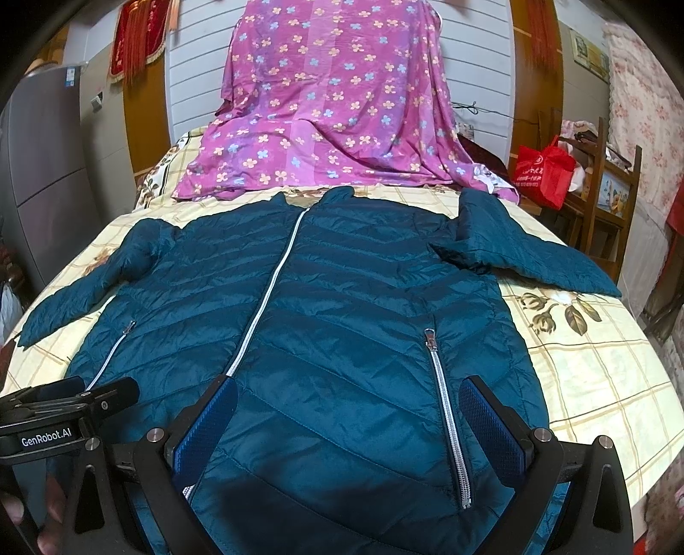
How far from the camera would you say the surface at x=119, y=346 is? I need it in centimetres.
21.8

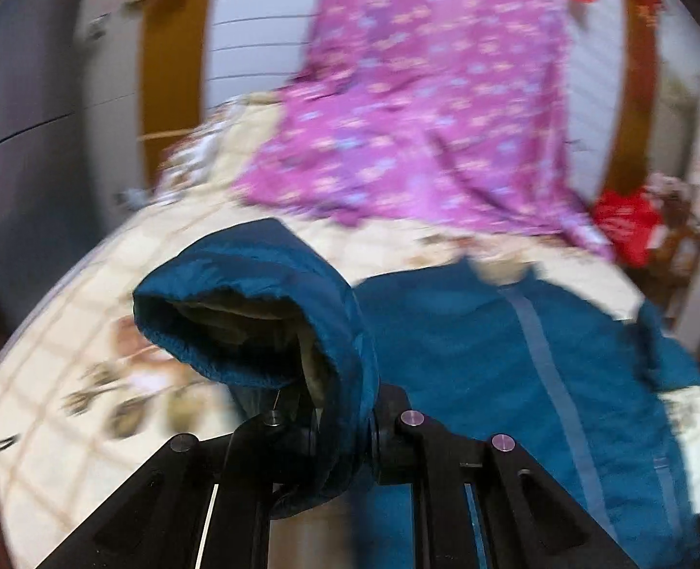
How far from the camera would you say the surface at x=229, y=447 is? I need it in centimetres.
6.0

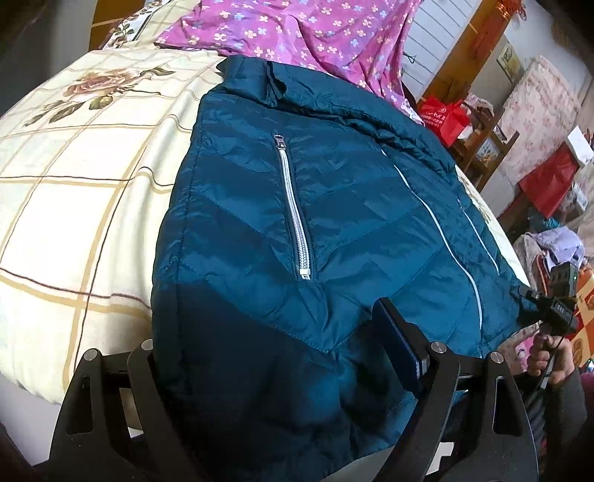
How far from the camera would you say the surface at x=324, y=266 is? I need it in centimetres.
13.0

